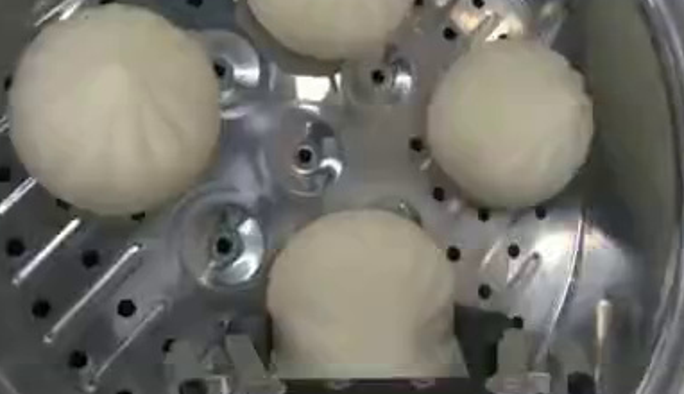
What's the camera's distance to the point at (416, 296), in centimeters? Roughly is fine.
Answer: 20 centimeters.
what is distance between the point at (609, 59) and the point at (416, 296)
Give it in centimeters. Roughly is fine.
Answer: 14 centimeters.
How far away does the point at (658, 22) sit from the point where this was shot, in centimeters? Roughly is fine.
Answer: 23 centimeters.
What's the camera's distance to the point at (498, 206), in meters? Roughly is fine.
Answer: 0.27 meters.
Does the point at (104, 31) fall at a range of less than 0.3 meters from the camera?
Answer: Yes.
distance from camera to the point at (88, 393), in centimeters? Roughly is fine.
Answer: 21 centimeters.
